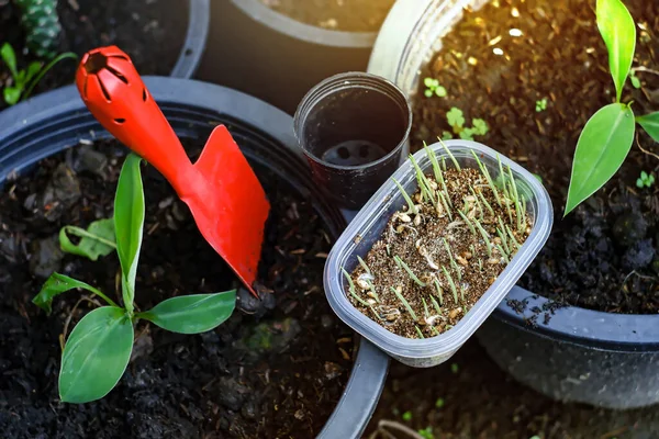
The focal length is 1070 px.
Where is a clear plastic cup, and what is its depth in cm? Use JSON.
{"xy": [375, 231], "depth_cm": 88.3}
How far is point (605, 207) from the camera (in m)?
0.951
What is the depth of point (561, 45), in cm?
100.6
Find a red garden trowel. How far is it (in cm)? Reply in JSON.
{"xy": [162, 147], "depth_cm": 79.1}
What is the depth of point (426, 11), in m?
0.959
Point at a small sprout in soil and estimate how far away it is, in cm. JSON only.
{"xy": [115, 321], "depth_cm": 83.9}
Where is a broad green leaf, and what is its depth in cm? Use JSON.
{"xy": [129, 224], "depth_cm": 83.1}
